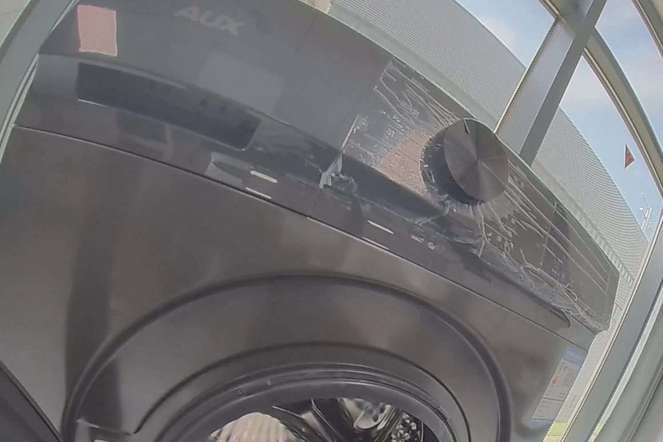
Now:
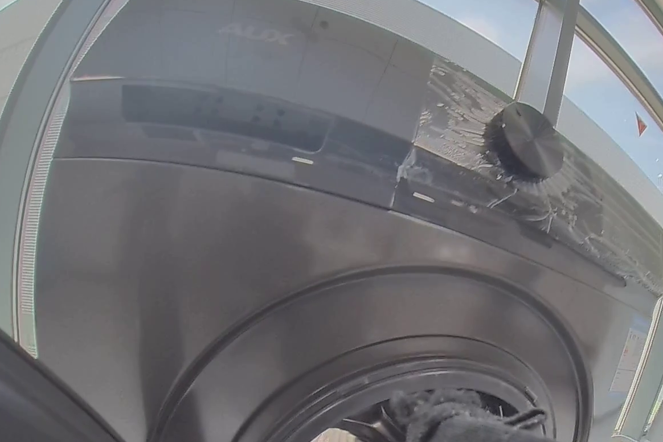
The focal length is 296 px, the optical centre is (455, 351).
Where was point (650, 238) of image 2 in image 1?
[596, 274]
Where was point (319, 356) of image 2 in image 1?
[225, 352]
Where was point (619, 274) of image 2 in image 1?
[554, 306]
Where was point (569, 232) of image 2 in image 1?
[502, 259]
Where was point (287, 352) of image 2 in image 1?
[195, 345]
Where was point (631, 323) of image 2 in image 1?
[564, 354]
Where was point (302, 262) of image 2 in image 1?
[214, 260]
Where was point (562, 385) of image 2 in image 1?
[481, 409]
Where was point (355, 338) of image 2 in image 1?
[262, 339]
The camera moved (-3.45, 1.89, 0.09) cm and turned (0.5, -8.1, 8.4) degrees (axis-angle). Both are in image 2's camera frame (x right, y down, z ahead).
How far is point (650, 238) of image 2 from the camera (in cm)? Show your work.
Match in image 1: (596, 274)
Lens distortion: too large to triangulate
Estimated depth ≈ 31.2 cm
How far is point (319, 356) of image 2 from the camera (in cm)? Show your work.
Match in image 1: (225, 352)
Lens distortion: too large to triangulate
Estimated depth ≈ 17.7 cm
